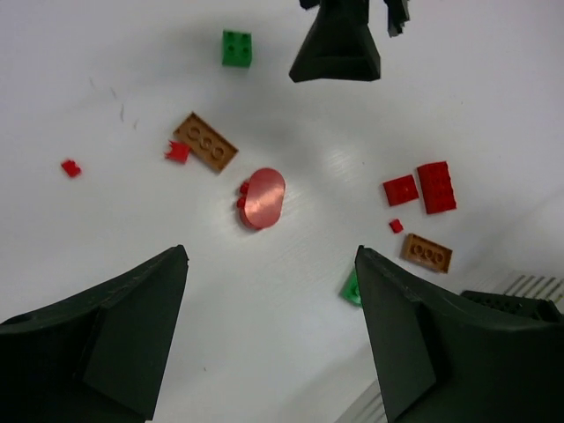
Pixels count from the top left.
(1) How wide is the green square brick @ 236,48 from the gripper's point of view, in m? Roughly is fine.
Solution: 0.03
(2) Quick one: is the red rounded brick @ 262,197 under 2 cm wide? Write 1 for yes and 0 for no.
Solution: 0
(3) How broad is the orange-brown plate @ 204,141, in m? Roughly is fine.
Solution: 0.04
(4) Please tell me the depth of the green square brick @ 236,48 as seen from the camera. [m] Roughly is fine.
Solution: 0.38
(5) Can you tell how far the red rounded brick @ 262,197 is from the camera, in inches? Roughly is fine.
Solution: 14
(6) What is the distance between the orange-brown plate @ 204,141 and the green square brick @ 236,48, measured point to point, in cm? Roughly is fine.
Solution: 11
